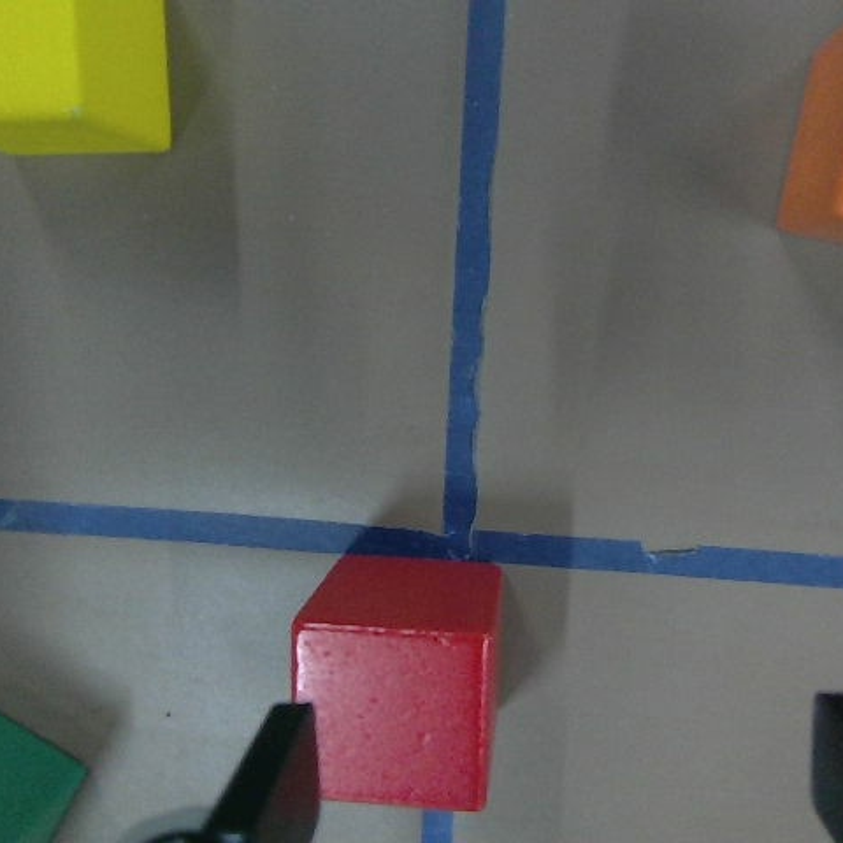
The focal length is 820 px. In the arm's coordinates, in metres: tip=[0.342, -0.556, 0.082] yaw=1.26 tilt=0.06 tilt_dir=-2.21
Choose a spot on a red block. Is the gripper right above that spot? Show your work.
Red block: pixel (396, 636)
Spot straight below the gripper: (555, 588)
Error right in the image: about -0.039 m
Error up in the image: about 0.003 m
Image right, in the arm's axes = (cos(yaw), sin(yaw)) = (cos(1.26), sin(1.26)) = (0.306, 0.952)
Image up, in the arm's axes = (-sin(yaw), cos(yaw)) = (-0.952, 0.306)
Move = error right * image right + error up * image up = -0.039 * (0.306, 0.952) + 0.003 * (-0.952, 0.306) = (-0.015, -0.036) m
New position = tip + move = (0.342, -0.556) + (-0.015, -0.036) = (0.327, -0.592) m
Distance to move = sqrt((-0.015)^2 + (-0.036)^2) = 0.039 m
Lined up (within 0.02 m)? 0.039 >= 0.02, so no
